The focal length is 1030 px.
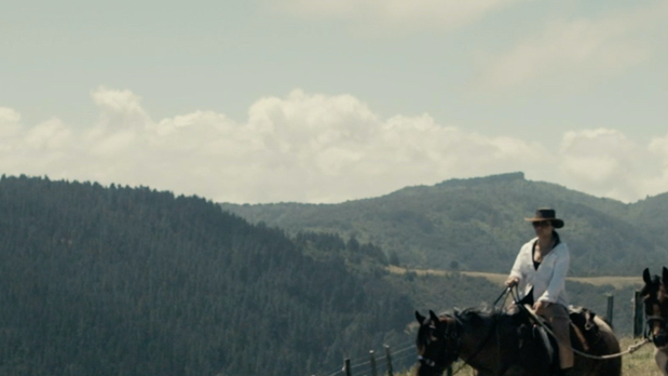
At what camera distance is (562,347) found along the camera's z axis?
13.0 metres

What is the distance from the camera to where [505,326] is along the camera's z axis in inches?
503

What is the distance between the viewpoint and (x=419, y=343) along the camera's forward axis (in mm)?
12109

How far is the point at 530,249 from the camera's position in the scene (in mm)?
13484

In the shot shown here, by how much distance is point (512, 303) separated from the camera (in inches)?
546

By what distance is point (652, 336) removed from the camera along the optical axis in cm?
1268
